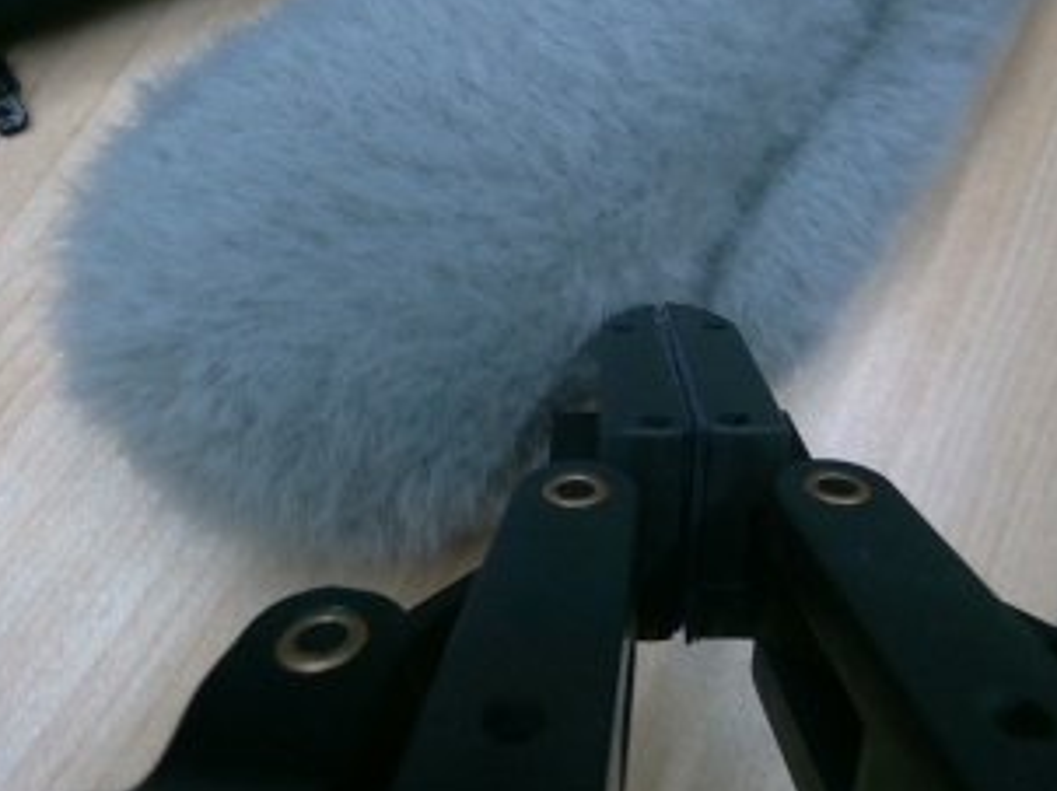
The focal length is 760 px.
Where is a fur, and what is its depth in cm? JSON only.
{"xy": [488, 152], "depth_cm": 11.7}
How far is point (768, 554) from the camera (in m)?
0.080
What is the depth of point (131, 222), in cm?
10.3
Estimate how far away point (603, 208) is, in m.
0.119
